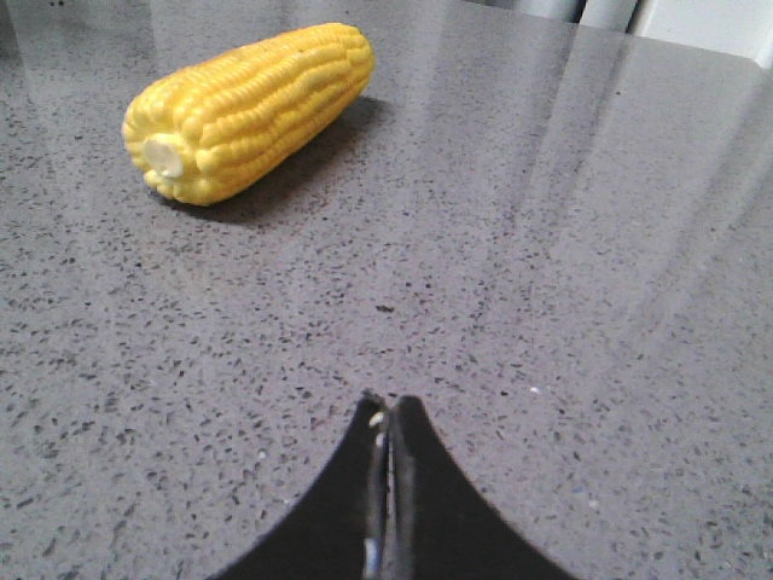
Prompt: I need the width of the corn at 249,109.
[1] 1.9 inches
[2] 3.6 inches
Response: [1]

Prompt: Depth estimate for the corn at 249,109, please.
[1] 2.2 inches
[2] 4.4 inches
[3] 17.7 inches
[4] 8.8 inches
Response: [4]

